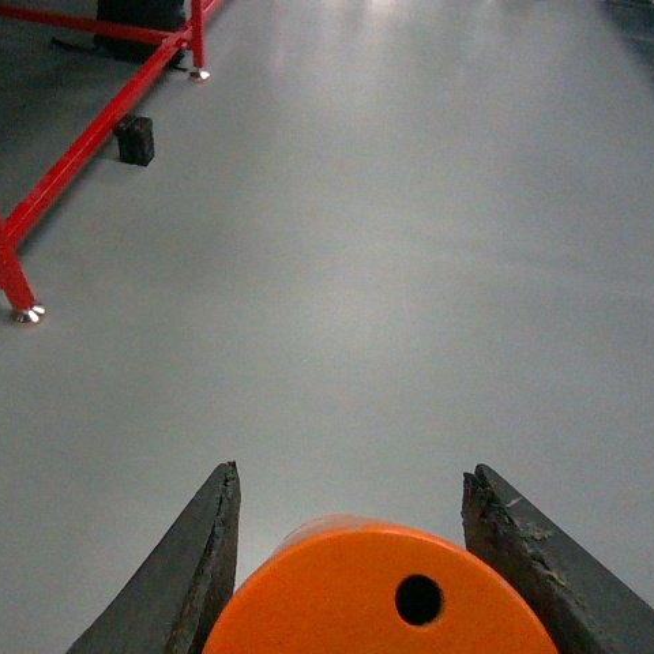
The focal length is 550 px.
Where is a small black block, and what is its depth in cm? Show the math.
Location: (132, 130)
Endpoints: (133, 116), (133, 164)
Apparent size = 164 - 116 = 48 px
True size ~ 14.9 cm
Depth = focal length * true size / apparent size = 550 * 14.9 / 48 = 170.7 cm
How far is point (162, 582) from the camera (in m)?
0.063
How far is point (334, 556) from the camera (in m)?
0.066
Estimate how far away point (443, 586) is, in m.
0.066
